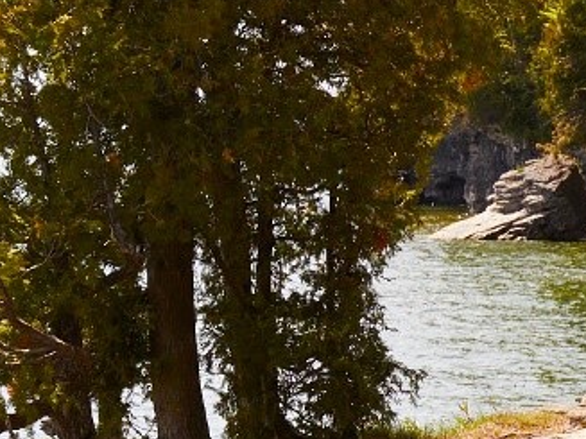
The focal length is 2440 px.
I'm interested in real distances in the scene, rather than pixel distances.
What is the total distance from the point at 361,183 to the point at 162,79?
1.90 m

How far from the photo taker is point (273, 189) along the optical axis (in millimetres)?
16702

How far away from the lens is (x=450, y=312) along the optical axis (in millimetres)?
53287

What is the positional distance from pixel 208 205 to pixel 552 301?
4045 centimetres

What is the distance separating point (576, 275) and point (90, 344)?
47532 millimetres

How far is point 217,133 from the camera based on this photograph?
51.6 ft

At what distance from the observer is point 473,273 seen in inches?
2560

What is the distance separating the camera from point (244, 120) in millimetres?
15684

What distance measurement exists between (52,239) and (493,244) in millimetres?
61054

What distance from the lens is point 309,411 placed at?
1725cm

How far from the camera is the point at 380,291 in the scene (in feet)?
186

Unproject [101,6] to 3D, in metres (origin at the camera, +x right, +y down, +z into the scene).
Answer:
(-1.21, -1.34, 15.35)

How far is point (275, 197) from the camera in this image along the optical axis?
16750 mm

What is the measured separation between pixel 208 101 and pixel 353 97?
149cm

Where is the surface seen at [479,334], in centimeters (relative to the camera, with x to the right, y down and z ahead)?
(358, 223, 4797)

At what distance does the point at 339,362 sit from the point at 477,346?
1124 inches

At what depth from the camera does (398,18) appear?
16.7 meters

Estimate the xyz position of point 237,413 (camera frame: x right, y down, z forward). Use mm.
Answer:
(-393, 1352, 17093)
